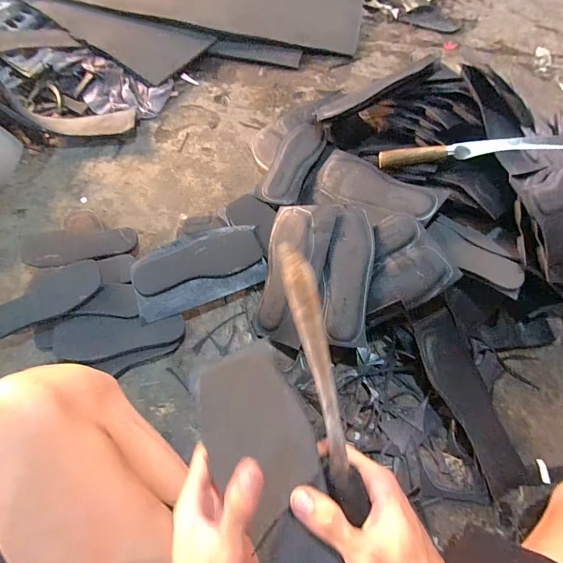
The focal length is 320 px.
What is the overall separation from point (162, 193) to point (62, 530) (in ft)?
2.265

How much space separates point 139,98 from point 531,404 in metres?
1.191

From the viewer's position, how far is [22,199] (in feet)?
2.627

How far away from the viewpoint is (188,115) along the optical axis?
92.7 cm

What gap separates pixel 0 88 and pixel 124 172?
0.394 meters

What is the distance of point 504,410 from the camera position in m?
0.599

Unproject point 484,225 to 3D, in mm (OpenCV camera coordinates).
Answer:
(386, -106, 617)

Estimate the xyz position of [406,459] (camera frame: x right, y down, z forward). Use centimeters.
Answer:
(20.7, 29.6, 53.9)

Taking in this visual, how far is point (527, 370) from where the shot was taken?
0.632 metres

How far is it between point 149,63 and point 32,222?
625mm

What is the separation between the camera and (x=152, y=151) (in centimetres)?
86.9

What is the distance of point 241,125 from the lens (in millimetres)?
909

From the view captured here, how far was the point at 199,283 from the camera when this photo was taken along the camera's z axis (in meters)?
0.664

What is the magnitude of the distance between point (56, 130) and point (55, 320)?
20.75 inches

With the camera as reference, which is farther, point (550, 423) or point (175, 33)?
point (175, 33)

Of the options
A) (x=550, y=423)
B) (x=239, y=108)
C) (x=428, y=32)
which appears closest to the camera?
(x=550, y=423)

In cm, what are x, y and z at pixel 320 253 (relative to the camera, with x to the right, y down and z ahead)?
(7.7, -5.6, 64.0)

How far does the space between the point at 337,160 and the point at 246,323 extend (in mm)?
420

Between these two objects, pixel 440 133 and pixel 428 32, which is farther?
pixel 428 32

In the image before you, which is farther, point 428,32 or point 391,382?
point 428,32

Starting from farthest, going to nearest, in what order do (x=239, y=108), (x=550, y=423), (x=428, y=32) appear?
(x=428, y=32), (x=239, y=108), (x=550, y=423)

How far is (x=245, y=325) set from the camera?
2.206 ft

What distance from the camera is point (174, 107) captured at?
0.944 metres
